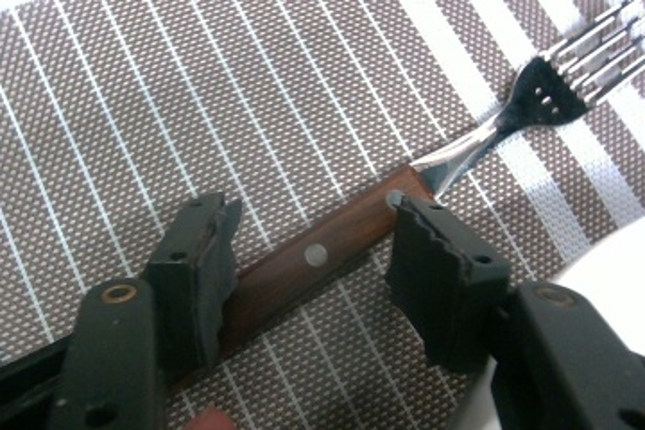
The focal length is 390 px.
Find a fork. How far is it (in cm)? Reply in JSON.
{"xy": [570, 77], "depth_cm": 12.7}
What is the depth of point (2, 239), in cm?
10.7
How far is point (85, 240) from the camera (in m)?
0.108
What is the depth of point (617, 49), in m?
0.130
